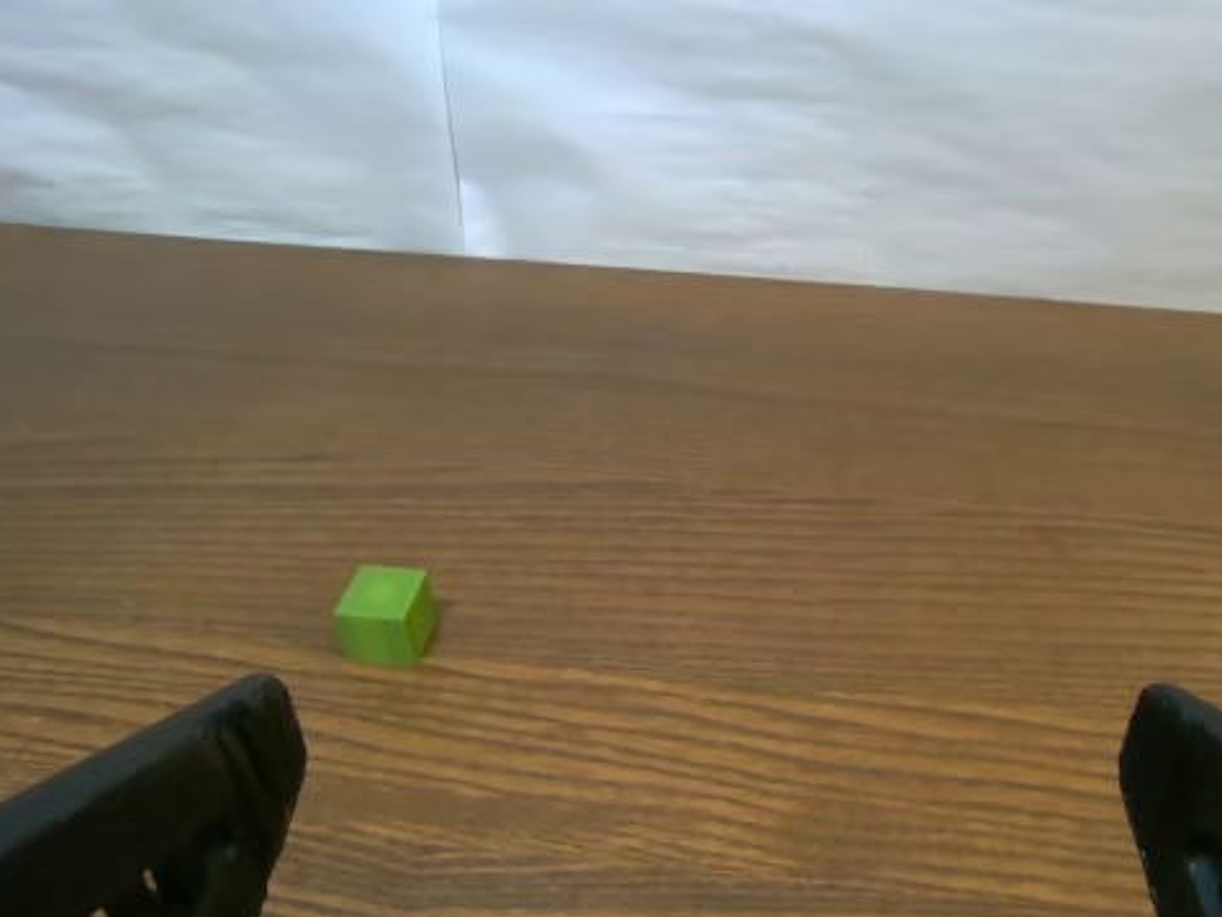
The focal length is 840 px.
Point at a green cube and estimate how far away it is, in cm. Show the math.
Pixel: (388, 607)
Edges: (337, 615), (437, 615)
Apparent size = 437 - 337 = 100 px
True size ≈ 3.7 cm
Distance from the camera = focal length · true size / apparent size = 840 · 3.7 / 100 = 31.1 cm
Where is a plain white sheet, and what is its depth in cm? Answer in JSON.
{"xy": [173, 116], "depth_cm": 60.7}
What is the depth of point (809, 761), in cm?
29.4
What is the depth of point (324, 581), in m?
0.36
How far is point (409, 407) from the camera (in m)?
0.47
